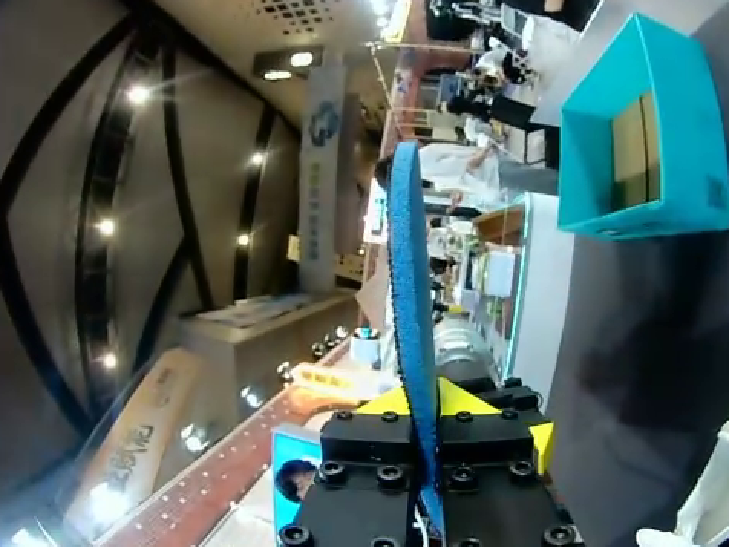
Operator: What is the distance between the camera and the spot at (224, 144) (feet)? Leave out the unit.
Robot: 17.0
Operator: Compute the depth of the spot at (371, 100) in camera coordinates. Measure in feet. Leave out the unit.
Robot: 20.2
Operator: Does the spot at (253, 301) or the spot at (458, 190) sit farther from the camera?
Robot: spot at (253, 301)
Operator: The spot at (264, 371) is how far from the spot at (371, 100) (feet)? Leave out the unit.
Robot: 18.5
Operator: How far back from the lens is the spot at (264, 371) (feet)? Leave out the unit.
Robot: 16.1
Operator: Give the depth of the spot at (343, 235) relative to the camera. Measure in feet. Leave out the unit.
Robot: 22.7
